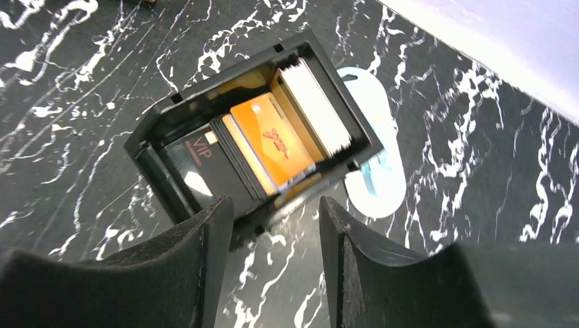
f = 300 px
Robot, is the black tray seen at (218, 92) under 0.3 m from your finger tips? Answer yes or no.
Answer:
yes
Relative distance to fingertips: is the credit cards seen at (272, 140) or the white oval tag seen at (379, 190) closer?
Answer:
the credit cards
